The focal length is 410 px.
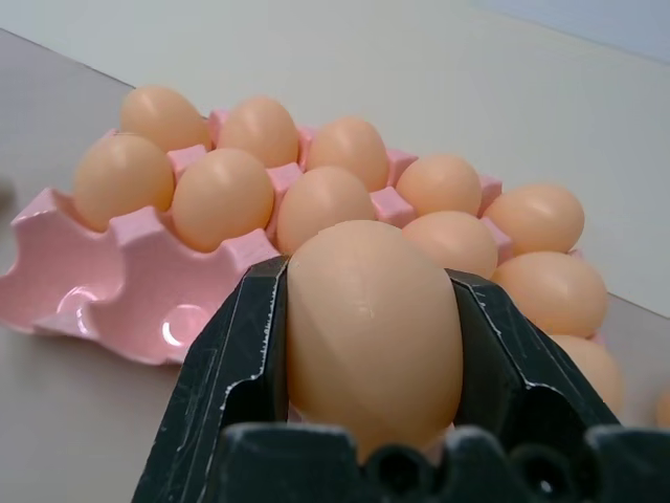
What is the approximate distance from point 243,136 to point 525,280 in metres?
0.137

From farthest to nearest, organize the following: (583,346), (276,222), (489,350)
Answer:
(276,222) > (583,346) > (489,350)

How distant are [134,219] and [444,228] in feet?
0.393

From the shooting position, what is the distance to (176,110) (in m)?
0.202

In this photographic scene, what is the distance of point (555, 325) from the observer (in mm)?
148

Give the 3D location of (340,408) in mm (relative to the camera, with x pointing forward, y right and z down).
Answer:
(74, 2, 28)

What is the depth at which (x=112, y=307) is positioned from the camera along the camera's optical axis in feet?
0.472

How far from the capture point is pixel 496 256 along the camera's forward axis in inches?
6.32

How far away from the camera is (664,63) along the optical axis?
0.458 m

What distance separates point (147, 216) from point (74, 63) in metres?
0.216

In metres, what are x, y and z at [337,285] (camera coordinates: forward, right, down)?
(0.078, 0.002, 0.006)

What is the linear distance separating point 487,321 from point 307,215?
9.7cm

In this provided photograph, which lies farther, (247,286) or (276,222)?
(276,222)

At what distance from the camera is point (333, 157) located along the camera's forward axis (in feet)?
0.617

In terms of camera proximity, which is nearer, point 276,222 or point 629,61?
point 276,222

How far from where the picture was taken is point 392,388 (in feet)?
0.239

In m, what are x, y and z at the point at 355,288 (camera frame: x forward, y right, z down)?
(0.077, 0.005, 0.007)

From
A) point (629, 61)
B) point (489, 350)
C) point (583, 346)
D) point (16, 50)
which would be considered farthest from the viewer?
point (629, 61)

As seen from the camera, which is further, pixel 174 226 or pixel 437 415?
pixel 174 226

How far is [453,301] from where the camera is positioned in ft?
0.269

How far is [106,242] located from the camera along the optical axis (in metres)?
0.164

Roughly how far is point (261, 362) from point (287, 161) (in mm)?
152

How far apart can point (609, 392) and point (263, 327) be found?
0.388 ft
